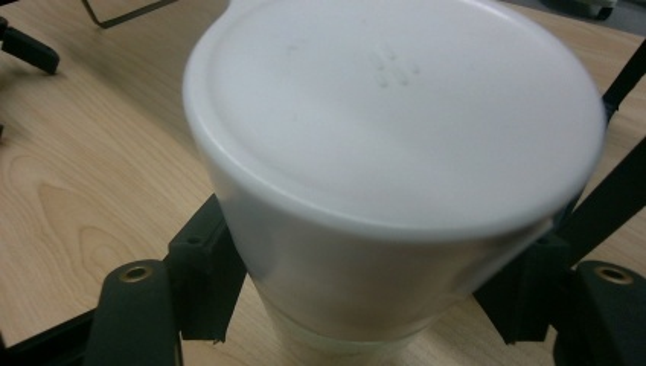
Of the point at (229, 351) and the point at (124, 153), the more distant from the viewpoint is the point at (124, 153).
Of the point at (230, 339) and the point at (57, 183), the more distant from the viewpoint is the point at (57, 183).
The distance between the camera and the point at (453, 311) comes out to 119 mm.
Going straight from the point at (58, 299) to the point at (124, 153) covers 80 mm.
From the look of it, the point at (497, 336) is 113 mm from the camera.
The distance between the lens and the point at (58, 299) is 126 mm.
